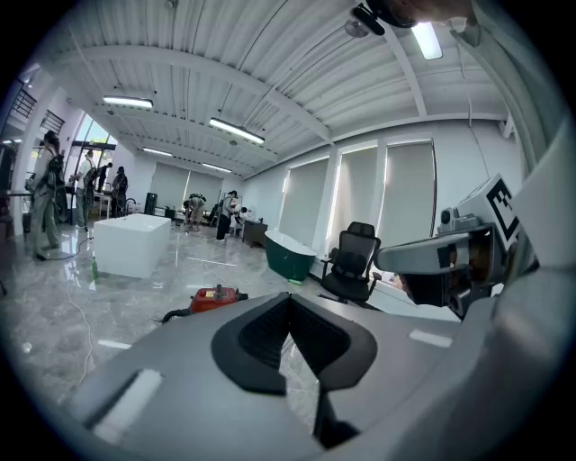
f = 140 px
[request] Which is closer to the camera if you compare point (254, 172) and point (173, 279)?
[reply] point (173, 279)
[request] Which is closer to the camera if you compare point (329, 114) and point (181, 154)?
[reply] point (329, 114)
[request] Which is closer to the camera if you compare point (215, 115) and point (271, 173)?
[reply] point (215, 115)
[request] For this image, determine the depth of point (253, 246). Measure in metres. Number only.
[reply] 4.28
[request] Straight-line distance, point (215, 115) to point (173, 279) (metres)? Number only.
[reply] 3.25
